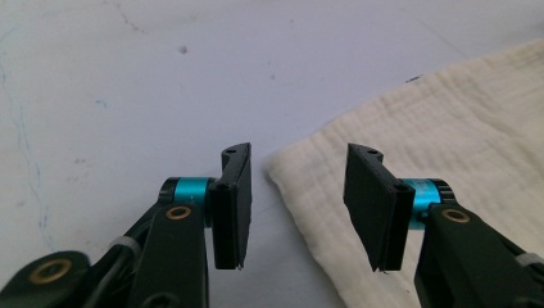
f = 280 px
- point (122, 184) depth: 5.0 inches.
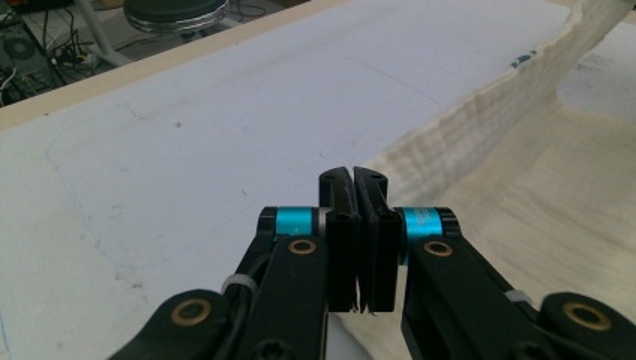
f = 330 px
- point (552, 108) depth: 11.6 inches.
